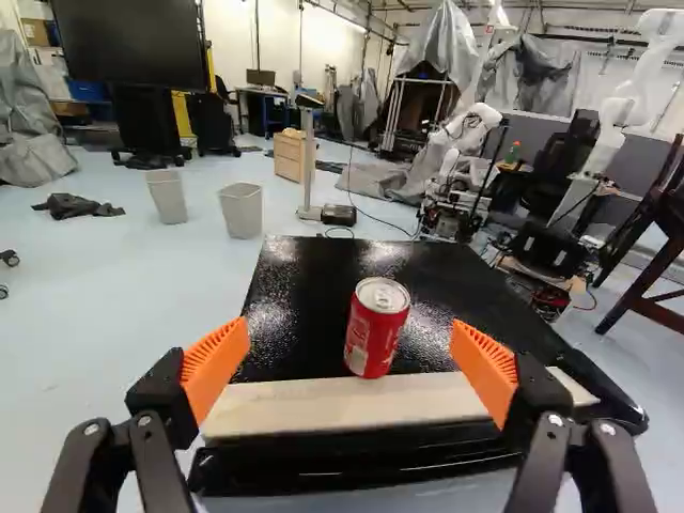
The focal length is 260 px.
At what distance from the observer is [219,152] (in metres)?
4.519

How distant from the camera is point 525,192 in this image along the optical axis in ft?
7.525

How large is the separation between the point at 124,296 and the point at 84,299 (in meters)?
0.180

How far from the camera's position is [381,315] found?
9.45 inches

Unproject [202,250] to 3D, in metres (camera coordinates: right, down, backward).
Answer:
(-1.100, -0.119, -1.887)

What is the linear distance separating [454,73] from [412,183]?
218.8cm

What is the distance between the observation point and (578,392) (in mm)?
301

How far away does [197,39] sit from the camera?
2610 millimetres

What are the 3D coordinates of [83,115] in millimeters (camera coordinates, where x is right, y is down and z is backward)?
(-4177, -2356, -3841)

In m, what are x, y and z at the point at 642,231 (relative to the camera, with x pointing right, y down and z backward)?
(2.070, -0.251, -1.759)

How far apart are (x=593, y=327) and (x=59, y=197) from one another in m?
4.206

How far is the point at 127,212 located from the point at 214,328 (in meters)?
1.797

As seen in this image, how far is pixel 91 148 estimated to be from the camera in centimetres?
396.9

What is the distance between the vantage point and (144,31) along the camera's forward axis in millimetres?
2529

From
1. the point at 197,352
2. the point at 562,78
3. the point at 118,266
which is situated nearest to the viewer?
the point at 197,352

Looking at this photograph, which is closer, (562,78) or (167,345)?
(167,345)

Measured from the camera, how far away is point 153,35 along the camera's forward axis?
8.388 feet

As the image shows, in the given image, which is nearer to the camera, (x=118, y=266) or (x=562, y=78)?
(x=118, y=266)

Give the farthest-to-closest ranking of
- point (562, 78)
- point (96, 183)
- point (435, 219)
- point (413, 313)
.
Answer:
point (562, 78) → point (96, 183) → point (435, 219) → point (413, 313)

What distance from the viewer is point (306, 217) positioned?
8.443 feet

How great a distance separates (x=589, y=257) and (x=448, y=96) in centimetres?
394.4

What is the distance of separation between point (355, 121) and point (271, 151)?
3605mm

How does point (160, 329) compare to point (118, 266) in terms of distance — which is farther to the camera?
point (118, 266)
